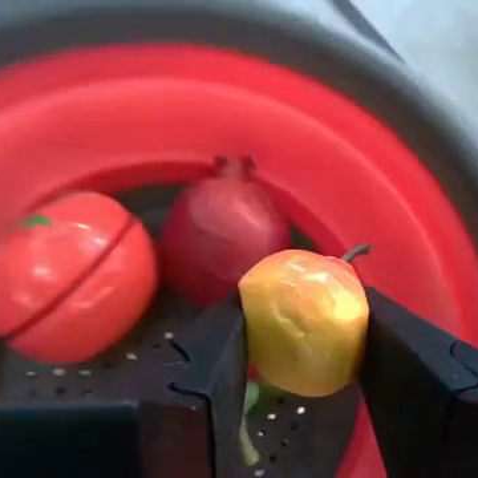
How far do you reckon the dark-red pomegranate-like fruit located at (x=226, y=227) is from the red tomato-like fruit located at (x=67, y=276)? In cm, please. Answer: 4.9 cm
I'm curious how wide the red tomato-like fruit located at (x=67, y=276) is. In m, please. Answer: 0.052 m
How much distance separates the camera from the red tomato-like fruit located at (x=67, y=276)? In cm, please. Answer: 12.3 cm
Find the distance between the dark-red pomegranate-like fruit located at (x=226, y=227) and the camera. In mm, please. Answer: 139 mm
